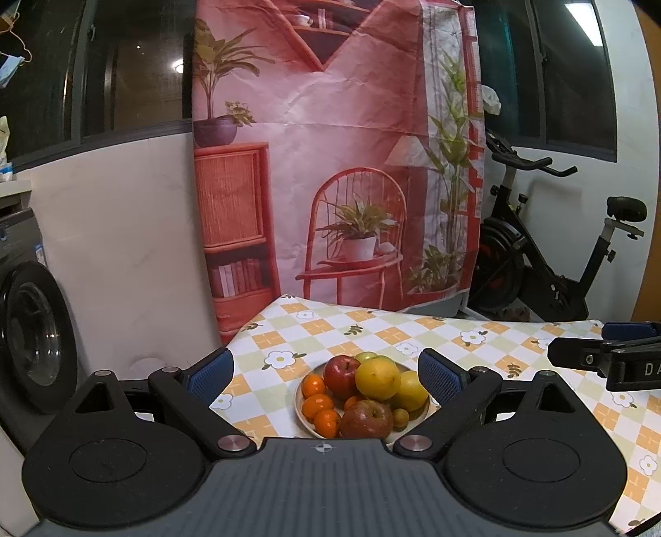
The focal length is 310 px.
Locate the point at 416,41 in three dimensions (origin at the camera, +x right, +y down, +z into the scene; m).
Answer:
(0.365, -0.940, 0.912)

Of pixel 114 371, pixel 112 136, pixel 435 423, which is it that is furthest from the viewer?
pixel 114 371

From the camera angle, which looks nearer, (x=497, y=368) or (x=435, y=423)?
(x=435, y=423)

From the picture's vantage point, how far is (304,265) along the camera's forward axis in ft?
3.377

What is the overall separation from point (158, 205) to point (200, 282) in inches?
13.65

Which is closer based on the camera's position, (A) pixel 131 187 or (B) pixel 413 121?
(A) pixel 131 187

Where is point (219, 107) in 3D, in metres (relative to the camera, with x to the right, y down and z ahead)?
(-0.293, -0.479, 0.731)

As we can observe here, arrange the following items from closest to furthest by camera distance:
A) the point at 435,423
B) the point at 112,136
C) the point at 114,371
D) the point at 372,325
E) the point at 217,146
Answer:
the point at 435,423 < the point at 372,325 < the point at 217,146 < the point at 112,136 < the point at 114,371

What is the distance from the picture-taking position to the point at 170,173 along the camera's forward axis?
3.214 ft

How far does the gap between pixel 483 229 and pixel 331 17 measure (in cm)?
122.7

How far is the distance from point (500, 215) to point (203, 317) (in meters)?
1.481

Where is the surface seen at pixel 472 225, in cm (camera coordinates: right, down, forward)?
(71.4, -25.9, 135.5)

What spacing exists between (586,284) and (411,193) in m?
0.885

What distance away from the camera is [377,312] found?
72.3cm

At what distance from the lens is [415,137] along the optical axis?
1.061m

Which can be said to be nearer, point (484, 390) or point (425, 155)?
point (484, 390)

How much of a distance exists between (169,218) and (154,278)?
24.0 centimetres

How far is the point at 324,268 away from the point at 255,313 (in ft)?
0.926

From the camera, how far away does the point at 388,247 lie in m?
1.168

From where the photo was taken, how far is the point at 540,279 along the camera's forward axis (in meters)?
1.205

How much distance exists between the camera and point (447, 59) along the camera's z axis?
1.002m

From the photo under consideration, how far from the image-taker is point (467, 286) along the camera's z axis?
1.491m

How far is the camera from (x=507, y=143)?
1308 mm
